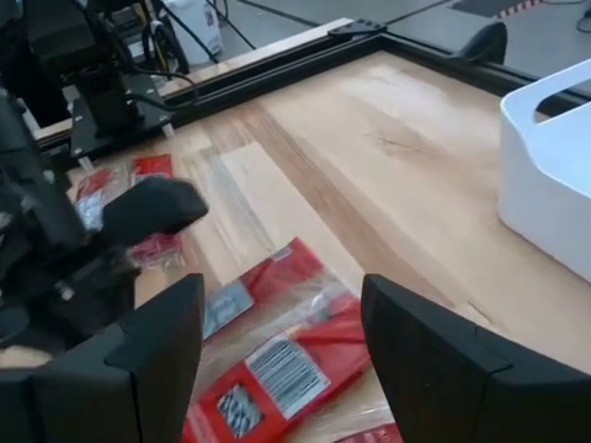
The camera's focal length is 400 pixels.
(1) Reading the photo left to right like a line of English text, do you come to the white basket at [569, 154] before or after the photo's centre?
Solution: after
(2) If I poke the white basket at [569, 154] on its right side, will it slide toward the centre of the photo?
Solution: yes
